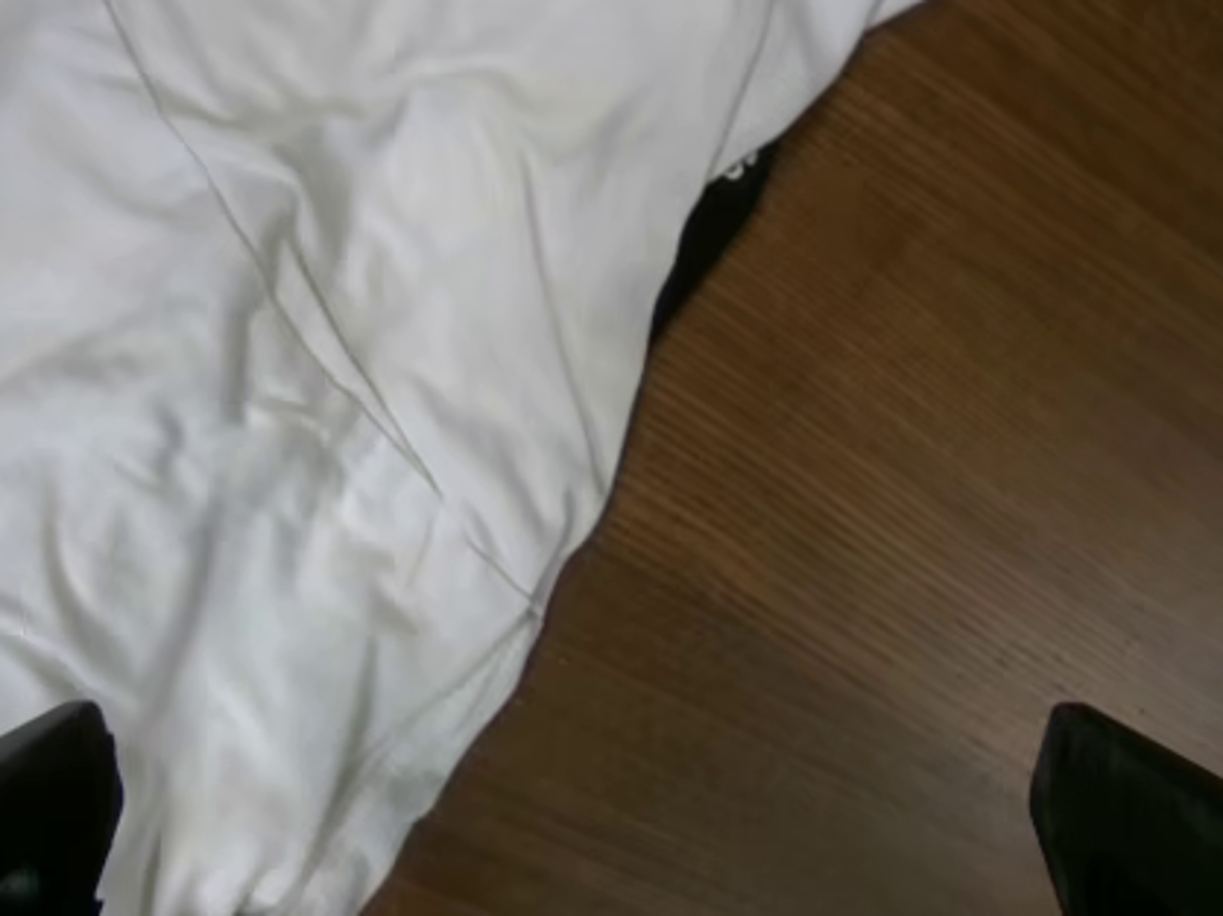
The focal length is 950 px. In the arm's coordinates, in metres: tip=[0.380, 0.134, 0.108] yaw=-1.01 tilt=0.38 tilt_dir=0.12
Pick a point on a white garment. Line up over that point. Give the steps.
White garment: at (177, 182)
Spot straight below the gripper: (492, 520)
Error right in the picture: about -0.057 m
Error up in the picture: about 0.065 m
Picture right, in the arm's axes = (cos(yaw), sin(yaw)) = (cos(-1.01), sin(-1.01)) = (0.532, -0.847)
Picture up, in the arm's axes = (-sin(yaw), cos(yaw)) = (0.847, 0.532)
Move = error right * picture right + error up * picture up = -0.057 * (0.532, -0.847) + 0.065 * (0.847, 0.532) = (0.025, 0.083) m
Target = tip + move = (0.380, 0.134) + (0.025, 0.083) = (0.405, 0.217) m
Distance to move = sqrt(0.025^2 + 0.083^2) = 0.087 m
Lined up before the move (within 0.02 m)? 0.087 >= 0.02, so no
